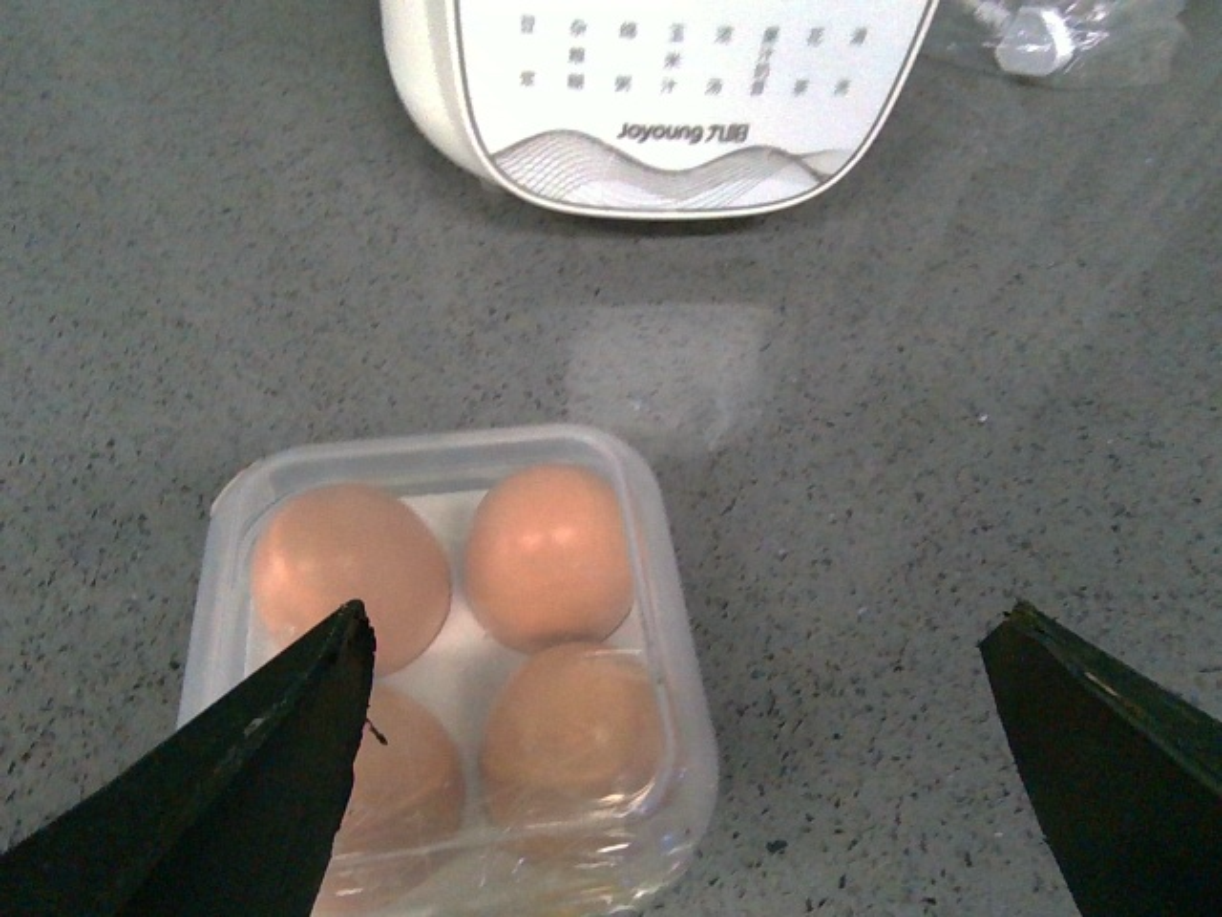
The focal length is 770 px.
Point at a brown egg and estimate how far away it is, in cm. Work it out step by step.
Position in the image: (340, 543)
Endpoints: (256, 545), (448, 601)
Apparent span = √((448 - 256)² + (601 - 545)²) = 200 px
Physical span ≈ 4.2 cm
Distance = focal length × physical span / apparent span = 770 × 4.2 / 200 = 16.2 cm
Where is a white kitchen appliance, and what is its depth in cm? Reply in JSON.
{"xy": [680, 109], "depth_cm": 25.6}
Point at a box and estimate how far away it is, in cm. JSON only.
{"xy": [482, 874], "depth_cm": 14.7}
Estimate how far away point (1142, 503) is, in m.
0.260
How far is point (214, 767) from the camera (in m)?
0.069
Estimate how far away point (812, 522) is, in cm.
24.5
